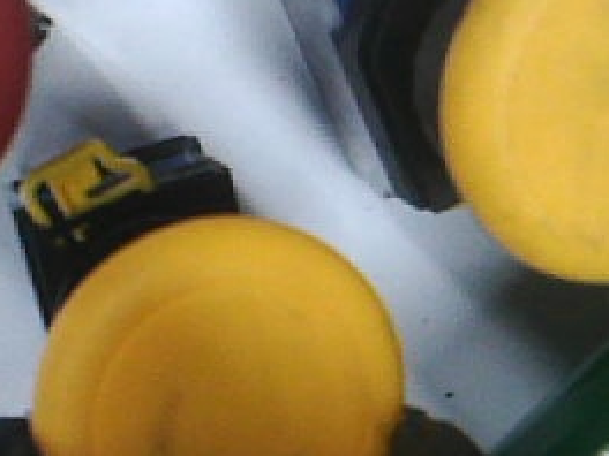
**Quick one: the surface at (460, 348) nearer the lens than the surface at (139, 226)?**
No

**Give me the range from the camera to the surface at (194, 337). Answer in a sentence.**
The surface at (194, 337) has a depth from the camera of 11.1 centimeters.

**how about the surface at (347, 360), is it farther than 7 centimeters from the camera**
Yes

